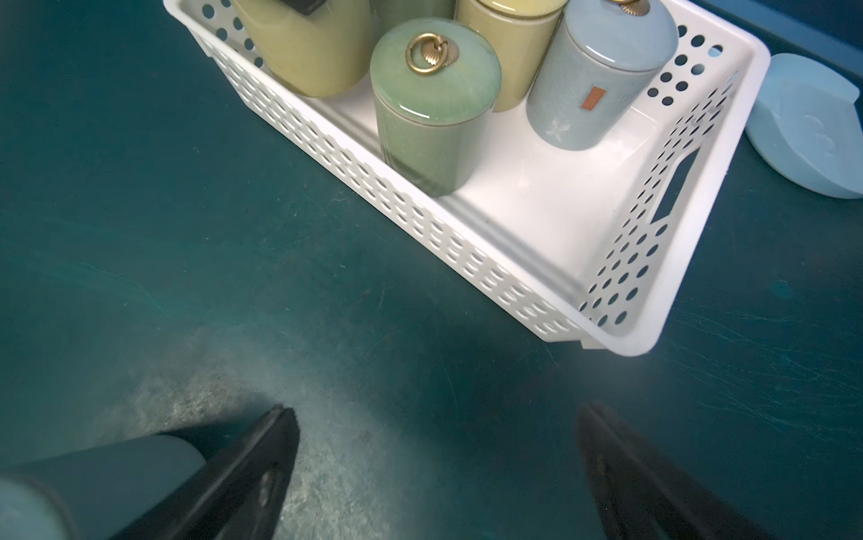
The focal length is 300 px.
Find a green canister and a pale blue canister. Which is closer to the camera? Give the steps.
Green canister: pixel (436, 66), depth ~ 17.3 cm
Pale blue canister: pixel (612, 47), depth ~ 20.2 cm
Comparison: 17.3 < 20.2
Closer: green canister
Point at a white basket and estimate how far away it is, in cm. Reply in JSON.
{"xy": [549, 231], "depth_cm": 25.8}
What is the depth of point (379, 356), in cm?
21.4
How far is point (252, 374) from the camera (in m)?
0.202
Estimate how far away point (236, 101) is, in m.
0.270
